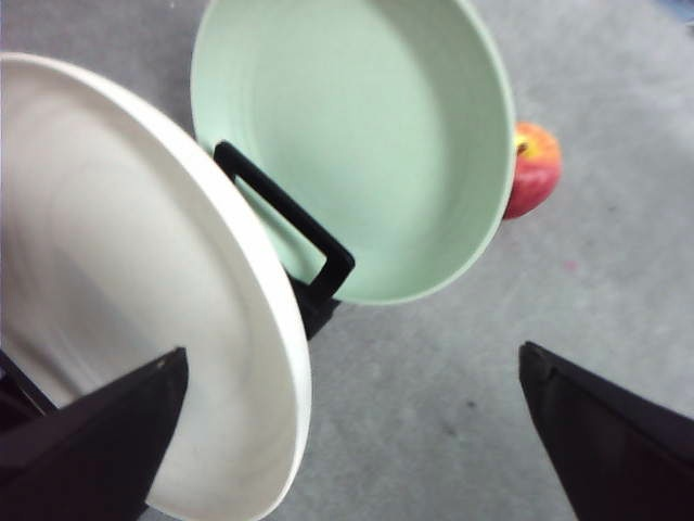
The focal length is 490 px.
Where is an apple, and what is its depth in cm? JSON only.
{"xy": [538, 152], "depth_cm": 36.9}
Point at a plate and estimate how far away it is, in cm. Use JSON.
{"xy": [136, 254], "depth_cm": 20.4}
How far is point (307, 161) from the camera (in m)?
0.306
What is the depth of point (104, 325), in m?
0.234
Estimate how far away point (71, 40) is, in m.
0.379
